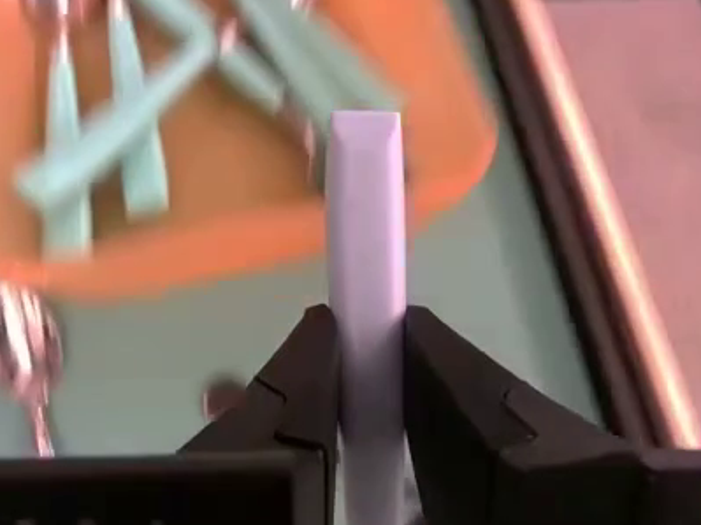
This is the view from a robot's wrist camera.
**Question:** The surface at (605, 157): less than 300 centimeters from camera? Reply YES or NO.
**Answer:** YES

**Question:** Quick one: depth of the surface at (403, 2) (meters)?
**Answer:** ~0.256 meters

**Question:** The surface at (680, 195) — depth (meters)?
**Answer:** ~1.287 meters

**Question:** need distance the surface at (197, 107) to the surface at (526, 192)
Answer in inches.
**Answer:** ~6.4 inches

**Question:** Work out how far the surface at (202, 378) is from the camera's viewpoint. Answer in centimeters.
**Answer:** ~23.5 centimeters

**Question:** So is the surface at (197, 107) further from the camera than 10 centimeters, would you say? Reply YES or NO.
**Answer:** YES

